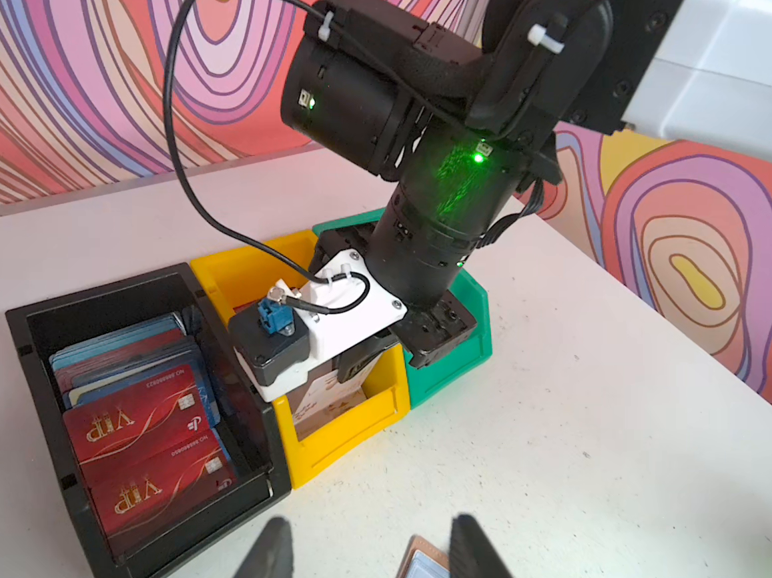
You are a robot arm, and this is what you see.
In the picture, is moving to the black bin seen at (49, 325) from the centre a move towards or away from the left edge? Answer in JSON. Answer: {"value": "towards"}
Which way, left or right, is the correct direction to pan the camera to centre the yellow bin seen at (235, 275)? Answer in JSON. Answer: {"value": "left"}
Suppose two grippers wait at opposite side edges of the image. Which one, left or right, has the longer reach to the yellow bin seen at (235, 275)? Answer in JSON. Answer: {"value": "right"}
